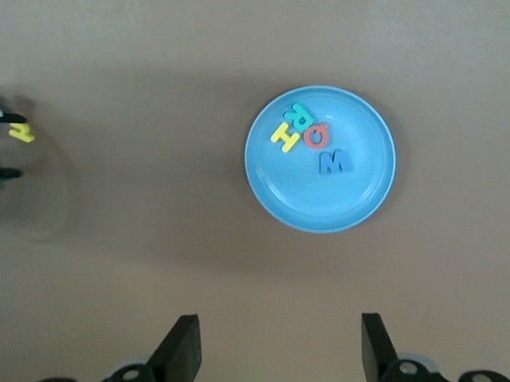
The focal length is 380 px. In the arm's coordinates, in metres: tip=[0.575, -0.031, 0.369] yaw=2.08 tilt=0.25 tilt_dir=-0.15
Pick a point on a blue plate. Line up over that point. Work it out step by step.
Blue plate: at (319, 150)
Where the gripper would land: (337, 149)
Offset right in the picture ≈ -0.023 m
Offset up in the picture ≈ -0.002 m
Picture right, in the arm's axes = (cos(yaw), sin(yaw)) = (cos(2.08), sin(2.08)) = (-0.487, 0.873)
Picture up, in the arm's axes = (-sin(yaw), cos(yaw)) = (-0.873, -0.487)
Move = offset right × picture right + offset up × picture up = -0.023 × (-0.487, 0.873) + (-0.002) × (-0.873, -0.487) = (0.013, -0.019) m
New position = tip + move = (0.575, -0.031) + (0.013, -0.019) = (0.588, -0.050) m
Length of the move = √(0.013² + (-0.019)²) = 0.023 m
Lined up already (within 0.02 m)? 0.023 ≥ 0.02, so no
